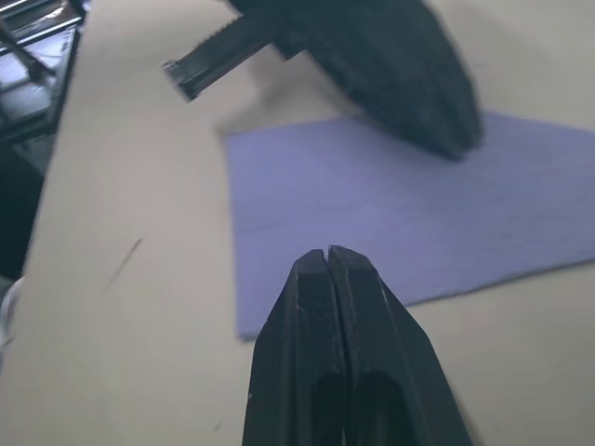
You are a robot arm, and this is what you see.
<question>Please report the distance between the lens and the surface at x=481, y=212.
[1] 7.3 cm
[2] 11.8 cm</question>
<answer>2</answer>
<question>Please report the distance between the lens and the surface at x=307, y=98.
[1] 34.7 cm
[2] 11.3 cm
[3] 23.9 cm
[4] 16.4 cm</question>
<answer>4</answer>
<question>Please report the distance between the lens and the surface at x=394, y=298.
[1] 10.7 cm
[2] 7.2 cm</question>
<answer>2</answer>
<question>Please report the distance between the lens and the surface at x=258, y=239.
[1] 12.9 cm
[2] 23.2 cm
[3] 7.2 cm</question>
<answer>1</answer>
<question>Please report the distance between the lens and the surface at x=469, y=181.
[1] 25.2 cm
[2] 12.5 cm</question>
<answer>2</answer>
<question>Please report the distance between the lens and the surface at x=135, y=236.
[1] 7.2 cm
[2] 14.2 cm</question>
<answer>2</answer>
